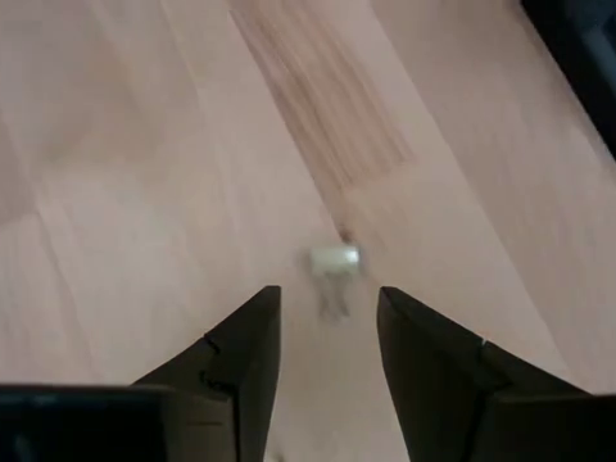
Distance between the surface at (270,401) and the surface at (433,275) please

8.0 cm.

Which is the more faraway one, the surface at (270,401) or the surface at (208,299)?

The surface at (208,299).

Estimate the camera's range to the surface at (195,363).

6.4 cm.

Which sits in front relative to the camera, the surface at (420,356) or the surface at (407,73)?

The surface at (420,356).

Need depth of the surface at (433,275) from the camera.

14.3 cm.

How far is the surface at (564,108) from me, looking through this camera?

15.1 cm.

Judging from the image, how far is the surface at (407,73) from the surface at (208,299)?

10.8 cm.

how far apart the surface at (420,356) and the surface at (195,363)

4.3 cm.

